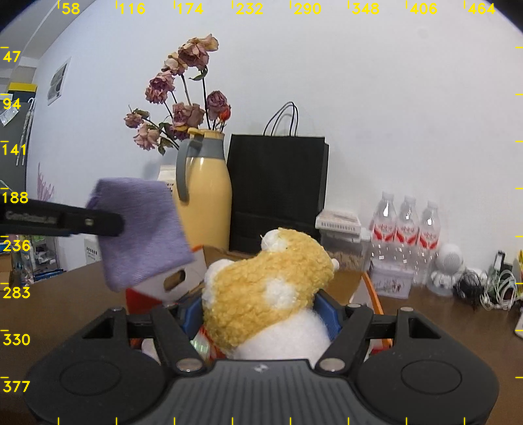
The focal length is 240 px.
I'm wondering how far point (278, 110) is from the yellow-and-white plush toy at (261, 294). 64.7 cm
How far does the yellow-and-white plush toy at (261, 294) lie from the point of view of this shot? 11.3 cm
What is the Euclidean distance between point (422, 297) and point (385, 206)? 24.7 cm
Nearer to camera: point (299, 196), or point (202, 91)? Point (299, 196)
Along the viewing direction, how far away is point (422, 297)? 47.3 cm
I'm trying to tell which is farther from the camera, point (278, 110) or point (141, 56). Point (141, 56)
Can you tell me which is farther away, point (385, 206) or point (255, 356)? Point (385, 206)
